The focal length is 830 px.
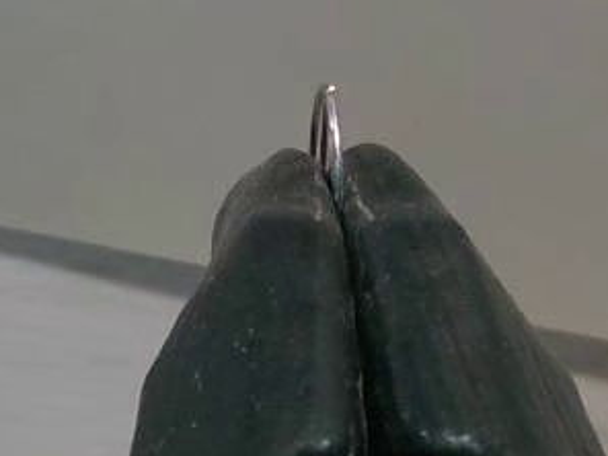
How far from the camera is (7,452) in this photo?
0.269 meters

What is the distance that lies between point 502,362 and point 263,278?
0.019m

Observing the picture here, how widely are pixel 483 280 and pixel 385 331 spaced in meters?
0.011

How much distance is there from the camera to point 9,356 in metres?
0.256

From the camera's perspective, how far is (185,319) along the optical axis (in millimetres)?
68

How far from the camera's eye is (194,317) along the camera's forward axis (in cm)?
6.7

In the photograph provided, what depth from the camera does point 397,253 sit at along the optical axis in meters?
0.071

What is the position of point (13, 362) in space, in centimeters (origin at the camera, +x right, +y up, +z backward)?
(-8.9, -4.1, -25.6)

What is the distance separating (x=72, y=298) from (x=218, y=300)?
0.183m

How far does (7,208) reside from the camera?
0.237 metres

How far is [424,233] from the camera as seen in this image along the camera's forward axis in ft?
0.237

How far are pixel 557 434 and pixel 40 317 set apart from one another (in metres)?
0.208

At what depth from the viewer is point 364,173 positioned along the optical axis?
0.084 meters

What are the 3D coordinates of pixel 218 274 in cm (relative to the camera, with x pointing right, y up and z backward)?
(-0.7, -0.4, -7.0)

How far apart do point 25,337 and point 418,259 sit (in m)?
0.206

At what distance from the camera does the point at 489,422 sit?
0.060m

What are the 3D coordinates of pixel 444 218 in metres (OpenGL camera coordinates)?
(0.012, 0.001, -0.076)

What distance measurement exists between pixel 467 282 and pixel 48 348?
8.00 inches
